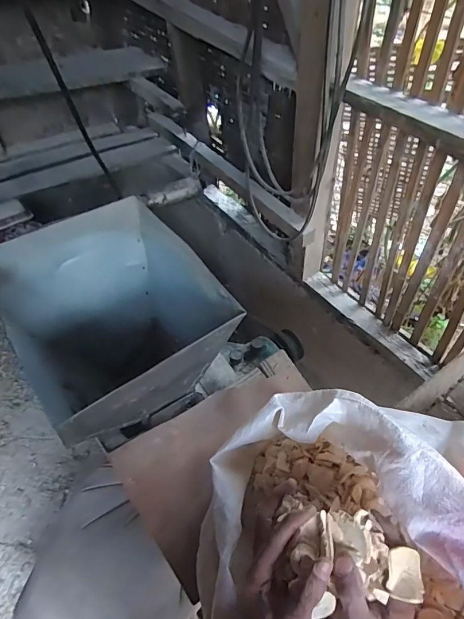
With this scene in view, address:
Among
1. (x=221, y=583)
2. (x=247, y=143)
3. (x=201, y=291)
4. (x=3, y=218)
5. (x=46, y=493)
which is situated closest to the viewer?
(x=221, y=583)

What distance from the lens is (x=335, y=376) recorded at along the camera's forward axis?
140.2 centimetres

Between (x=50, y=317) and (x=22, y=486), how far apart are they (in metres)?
1.120

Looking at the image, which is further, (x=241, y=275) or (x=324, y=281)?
(x=241, y=275)

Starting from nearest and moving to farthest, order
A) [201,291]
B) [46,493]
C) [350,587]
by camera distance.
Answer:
[350,587], [201,291], [46,493]

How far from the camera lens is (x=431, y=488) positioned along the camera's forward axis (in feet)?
1.171

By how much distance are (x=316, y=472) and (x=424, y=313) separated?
0.791 meters

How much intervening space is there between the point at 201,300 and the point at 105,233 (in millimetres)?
190

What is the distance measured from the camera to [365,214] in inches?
44.66

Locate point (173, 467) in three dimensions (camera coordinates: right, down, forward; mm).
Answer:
(-77, 212, 526)

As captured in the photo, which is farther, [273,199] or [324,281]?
[324,281]

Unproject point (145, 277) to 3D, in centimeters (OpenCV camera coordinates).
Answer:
(-12.9, -4.6, 63.5)

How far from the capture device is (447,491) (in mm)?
350

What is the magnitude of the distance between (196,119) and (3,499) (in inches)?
58.54

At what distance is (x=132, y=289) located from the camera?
63.0cm

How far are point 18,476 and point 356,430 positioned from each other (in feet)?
4.529

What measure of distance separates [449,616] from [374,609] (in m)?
0.179

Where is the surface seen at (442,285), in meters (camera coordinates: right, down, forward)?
(0.555, -0.061, 1.010)

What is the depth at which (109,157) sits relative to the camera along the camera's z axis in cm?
183.9

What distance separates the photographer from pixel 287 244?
4.520 ft

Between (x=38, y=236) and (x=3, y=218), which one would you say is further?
(x=3, y=218)

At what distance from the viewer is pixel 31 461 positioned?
4.765 feet

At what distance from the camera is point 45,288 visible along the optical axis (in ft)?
1.846
